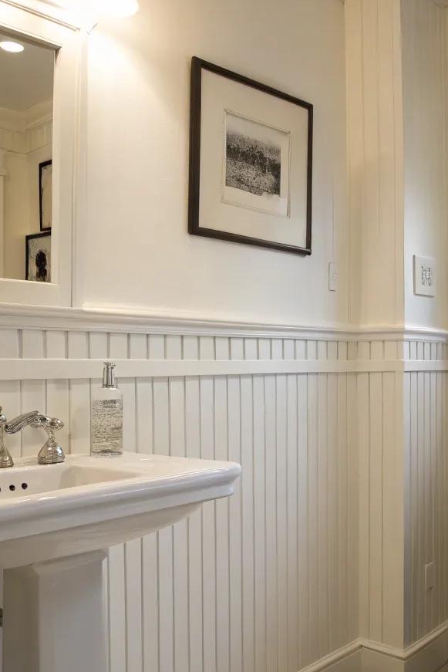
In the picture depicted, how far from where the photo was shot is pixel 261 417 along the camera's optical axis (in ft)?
7.14

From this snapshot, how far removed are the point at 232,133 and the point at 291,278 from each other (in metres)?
0.49

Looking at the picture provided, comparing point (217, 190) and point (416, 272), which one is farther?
point (416, 272)

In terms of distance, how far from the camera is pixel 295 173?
232 centimetres

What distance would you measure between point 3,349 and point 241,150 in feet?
3.16

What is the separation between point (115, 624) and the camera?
172 centimetres

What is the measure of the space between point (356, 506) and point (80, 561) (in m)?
1.43

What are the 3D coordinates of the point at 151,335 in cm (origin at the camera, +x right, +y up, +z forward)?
(-18, 0, 184)

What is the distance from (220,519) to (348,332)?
829 millimetres

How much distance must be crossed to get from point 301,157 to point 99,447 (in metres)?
1.21

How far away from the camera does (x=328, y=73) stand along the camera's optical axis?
8.21 feet

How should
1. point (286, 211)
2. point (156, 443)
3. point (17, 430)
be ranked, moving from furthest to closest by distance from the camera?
1. point (286, 211)
2. point (156, 443)
3. point (17, 430)

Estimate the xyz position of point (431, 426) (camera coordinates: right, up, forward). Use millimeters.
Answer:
(728, -317, 2559)

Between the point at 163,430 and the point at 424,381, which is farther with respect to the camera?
the point at 424,381

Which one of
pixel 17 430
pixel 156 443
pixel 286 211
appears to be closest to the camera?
pixel 17 430

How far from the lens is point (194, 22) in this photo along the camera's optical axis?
6.62ft

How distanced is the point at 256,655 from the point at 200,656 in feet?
0.81

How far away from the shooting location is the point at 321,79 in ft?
8.09

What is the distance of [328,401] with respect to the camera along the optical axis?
96.0 inches

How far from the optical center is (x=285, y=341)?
2.26 metres

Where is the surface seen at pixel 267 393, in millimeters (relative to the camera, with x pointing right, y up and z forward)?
(132, -171, 2195)

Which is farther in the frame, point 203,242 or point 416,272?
point 416,272

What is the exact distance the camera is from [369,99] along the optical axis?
252 cm
